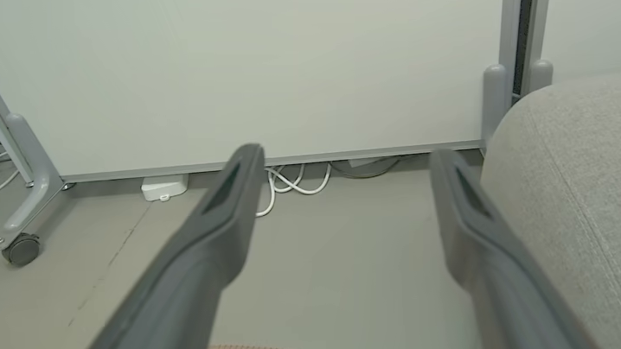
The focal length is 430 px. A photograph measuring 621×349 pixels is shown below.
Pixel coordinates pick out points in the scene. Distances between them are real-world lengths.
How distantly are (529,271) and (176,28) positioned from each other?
0.78 meters

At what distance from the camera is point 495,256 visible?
2.80 inches

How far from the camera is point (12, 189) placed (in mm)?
1141

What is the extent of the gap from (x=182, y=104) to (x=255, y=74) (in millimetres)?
166

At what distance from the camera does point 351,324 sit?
0.66 metres

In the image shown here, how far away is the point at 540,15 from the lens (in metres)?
0.66

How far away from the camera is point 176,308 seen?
7.0 centimetres

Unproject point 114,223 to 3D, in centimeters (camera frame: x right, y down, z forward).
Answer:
(-42.0, 10.3, 95.6)

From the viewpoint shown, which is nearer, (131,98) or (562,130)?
(562,130)

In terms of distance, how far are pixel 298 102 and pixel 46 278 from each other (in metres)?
0.59

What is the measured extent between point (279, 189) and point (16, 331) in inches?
20.42

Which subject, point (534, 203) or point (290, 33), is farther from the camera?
point (290, 33)

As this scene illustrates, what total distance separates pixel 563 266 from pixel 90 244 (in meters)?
0.88

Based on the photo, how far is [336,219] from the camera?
83.9cm

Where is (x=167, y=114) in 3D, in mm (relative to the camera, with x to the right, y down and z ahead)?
(-285, -122, 862)

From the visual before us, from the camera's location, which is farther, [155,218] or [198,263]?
[155,218]

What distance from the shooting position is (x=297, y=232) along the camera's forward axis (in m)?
0.83

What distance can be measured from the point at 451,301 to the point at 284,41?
1.693ft

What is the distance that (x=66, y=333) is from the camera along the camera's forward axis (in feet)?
2.45

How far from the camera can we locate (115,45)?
2.552 feet

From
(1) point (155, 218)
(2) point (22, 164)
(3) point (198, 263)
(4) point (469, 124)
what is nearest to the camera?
(3) point (198, 263)

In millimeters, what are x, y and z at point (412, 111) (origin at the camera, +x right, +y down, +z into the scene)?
(196, -124, 798)

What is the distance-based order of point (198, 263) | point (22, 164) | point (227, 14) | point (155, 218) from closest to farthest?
point (198, 263)
point (227, 14)
point (155, 218)
point (22, 164)
